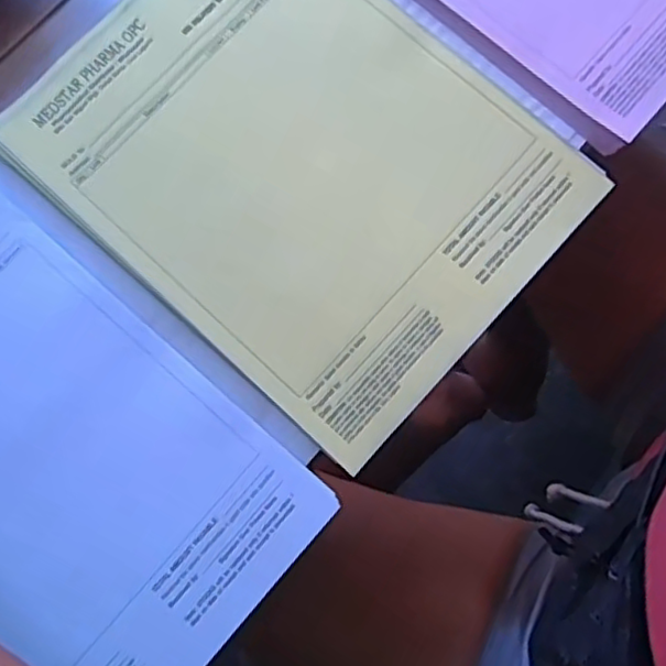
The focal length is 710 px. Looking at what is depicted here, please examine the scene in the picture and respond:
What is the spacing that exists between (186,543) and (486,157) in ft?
0.864

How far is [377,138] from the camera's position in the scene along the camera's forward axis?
400 mm

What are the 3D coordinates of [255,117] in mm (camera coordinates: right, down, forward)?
(-45, -126, 402)

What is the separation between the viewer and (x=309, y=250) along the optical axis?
39.2cm

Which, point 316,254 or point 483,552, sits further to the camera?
point 483,552

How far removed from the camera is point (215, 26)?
40.4 centimetres

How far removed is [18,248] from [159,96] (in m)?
0.118

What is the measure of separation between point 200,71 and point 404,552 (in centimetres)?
33.6

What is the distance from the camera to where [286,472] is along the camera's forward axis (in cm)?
37.2

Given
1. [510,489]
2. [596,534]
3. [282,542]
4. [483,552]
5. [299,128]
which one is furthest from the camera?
[510,489]

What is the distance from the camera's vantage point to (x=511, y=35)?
40.6 cm

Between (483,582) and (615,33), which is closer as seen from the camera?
(615,33)

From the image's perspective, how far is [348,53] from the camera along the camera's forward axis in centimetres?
40.3

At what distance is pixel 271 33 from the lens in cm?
40.4

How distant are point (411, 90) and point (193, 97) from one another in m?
0.126

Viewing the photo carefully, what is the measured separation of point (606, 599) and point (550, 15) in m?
0.336

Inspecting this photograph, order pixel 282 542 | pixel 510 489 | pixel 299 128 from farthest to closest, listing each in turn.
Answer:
pixel 510 489, pixel 299 128, pixel 282 542

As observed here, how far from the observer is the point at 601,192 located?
1.288 ft

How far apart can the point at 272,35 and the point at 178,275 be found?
0.152m

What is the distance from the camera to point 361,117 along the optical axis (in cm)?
40.2

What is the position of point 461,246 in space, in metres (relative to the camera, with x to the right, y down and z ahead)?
(0.070, -0.048, 0.389)

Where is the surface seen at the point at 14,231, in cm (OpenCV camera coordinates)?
(-17.7, -5.7, 38.2)

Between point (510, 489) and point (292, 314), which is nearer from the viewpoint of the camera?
point (292, 314)
